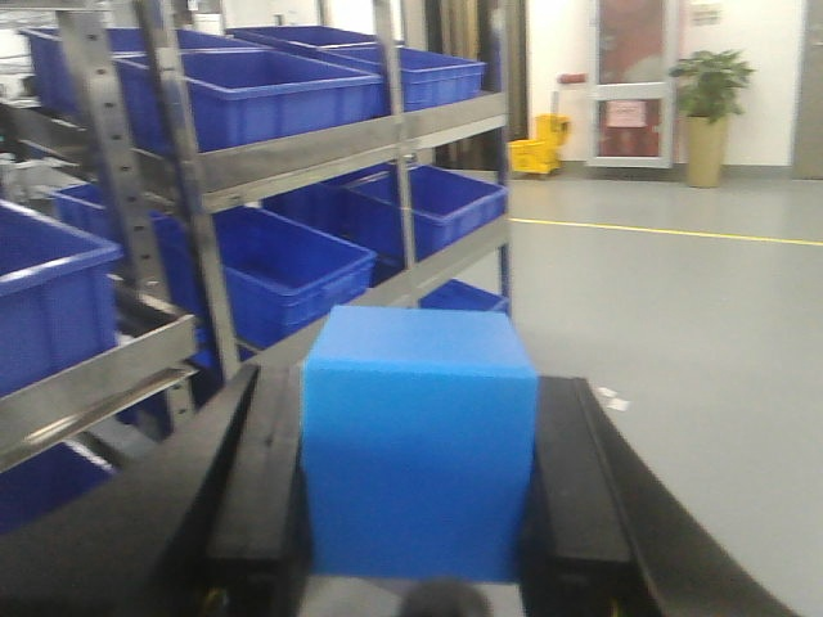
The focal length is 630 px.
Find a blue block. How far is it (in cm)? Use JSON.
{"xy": [421, 397], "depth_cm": 8.9}
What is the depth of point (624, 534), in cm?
7.6
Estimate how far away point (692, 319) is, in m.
2.57
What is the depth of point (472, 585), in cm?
10.3
